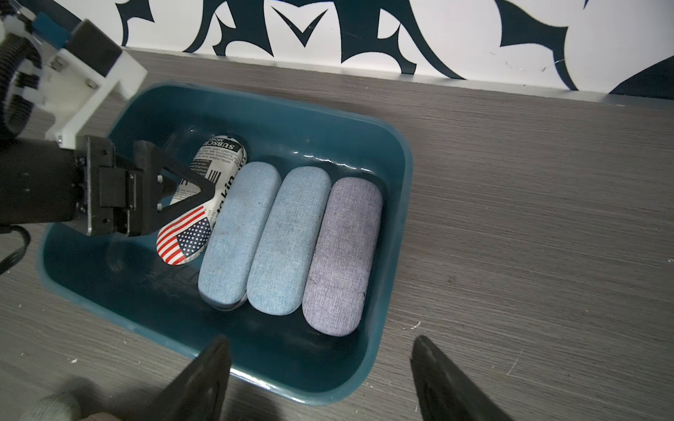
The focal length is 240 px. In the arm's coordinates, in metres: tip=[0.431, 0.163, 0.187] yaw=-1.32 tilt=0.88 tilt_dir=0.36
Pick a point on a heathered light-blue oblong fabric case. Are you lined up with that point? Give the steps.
Heathered light-blue oblong fabric case: pixel (279, 269)
Going straight down, the gripper lands at: (344, 333)
Gap right in the picture ~ -0.062 m
Gap up in the picture ~ 0.052 m
Picture right, in the arm's axes = (cos(yaw), sin(yaw)) = (cos(-1.32), sin(-1.32)) = (0.248, -0.969)
Picture up, in the arm's axes = (-sin(yaw), cos(yaw)) = (0.969, 0.248)
Move = gap right * picture right + gap up * picture up = -0.062 * (0.248, -0.969) + 0.052 * (0.969, 0.248) = (0.035, 0.073) m
Target = tip + move = (0.431, 0.163) + (0.035, 0.073) = (0.466, 0.236) m
Length of the move = sqrt(0.035**2 + 0.073**2) = 0.081 m
Lined up (within 0.02 m)? 0.081 >= 0.02, so no
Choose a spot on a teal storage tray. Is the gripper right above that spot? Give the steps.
Teal storage tray: pixel (108, 272)
Going straight down, the gripper lands at: (344, 333)
Gap right in the picture ~ -0.278 m
Gap up in the picture ~ 0.056 m
Picture right, in the arm's axes = (cos(yaw), sin(yaw)) = (cos(-1.32), sin(-1.32)) = (0.248, -0.969)
Picture up, in the arm's axes = (-sin(yaw), cos(yaw)) = (0.969, 0.248)
Move = gap right * picture right + gap up * picture up = -0.278 * (0.248, -0.969) + 0.056 * (0.969, 0.248) = (-0.015, 0.283) m
Target = tip + move = (0.431, 0.163) + (-0.015, 0.283) = (0.416, 0.446) m
Length of the move = sqrt((-0.015)**2 + 0.283**2) = 0.283 m
Lined up (within 0.02 m)? 0.283 >= 0.02, so no
